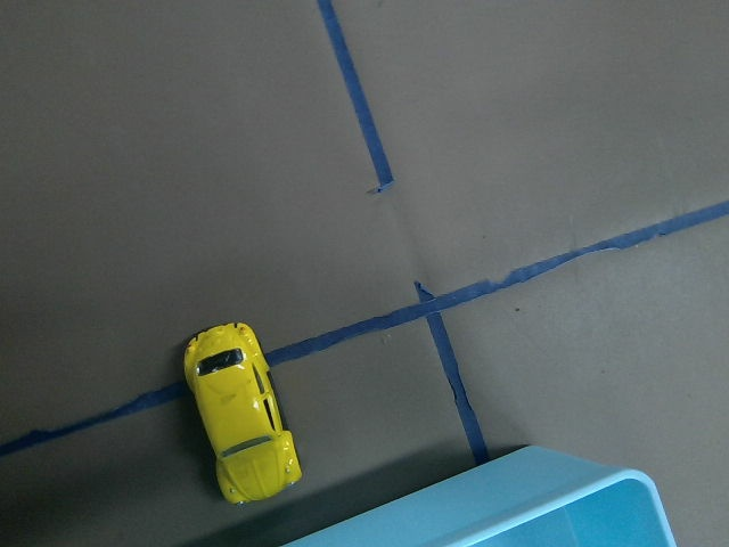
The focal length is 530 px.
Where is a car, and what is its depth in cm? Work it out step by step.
Pixel: (226, 367)
Edges: (213, 327), (267, 497)
Size in pixels = sqrt((267 - 213)^2 + (497 - 327)^2) = 178 px
Real size: about 10.4 cm
Distance from the camera = focal length * real size / size in pixels = 530 * 10.4 / 178 = 31.0 cm
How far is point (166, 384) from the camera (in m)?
0.329
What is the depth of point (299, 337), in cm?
34.1
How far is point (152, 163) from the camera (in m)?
0.341
